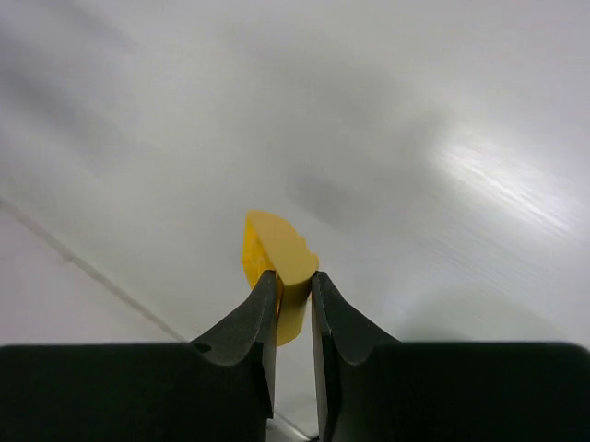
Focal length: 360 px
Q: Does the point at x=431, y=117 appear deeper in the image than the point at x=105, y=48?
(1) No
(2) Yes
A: (1)
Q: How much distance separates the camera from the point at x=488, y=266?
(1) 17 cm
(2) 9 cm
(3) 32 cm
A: (3)
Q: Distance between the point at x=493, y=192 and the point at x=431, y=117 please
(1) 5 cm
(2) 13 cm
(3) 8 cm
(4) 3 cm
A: (3)
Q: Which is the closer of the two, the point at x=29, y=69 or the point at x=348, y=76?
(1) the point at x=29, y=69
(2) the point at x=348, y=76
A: (2)
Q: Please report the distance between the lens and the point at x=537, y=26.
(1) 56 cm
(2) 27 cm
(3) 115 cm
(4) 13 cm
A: (2)
